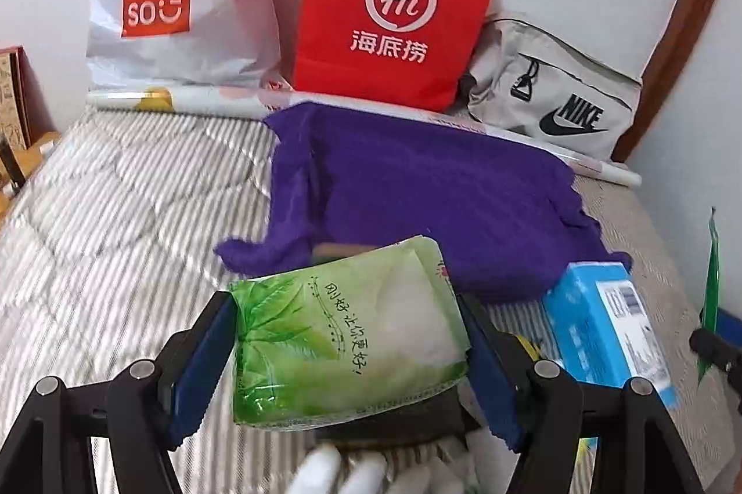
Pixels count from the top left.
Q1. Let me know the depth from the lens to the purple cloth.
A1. 357 mm

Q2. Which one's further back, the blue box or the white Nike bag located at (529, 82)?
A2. the white Nike bag

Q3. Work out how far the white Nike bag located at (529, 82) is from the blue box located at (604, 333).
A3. 355 mm

